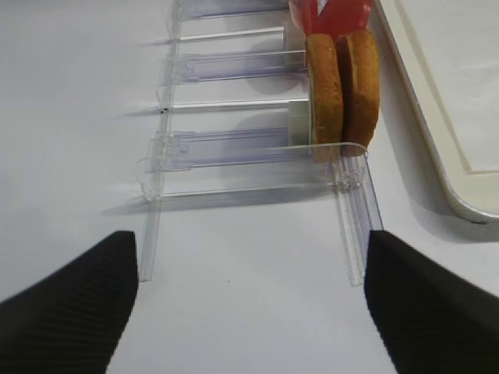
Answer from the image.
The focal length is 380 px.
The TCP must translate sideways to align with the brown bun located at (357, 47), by 7 centimeters right.
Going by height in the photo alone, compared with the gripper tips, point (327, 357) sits lower.
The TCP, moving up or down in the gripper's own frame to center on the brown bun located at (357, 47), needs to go 5 centimeters up.
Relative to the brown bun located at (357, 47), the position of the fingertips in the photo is lower.
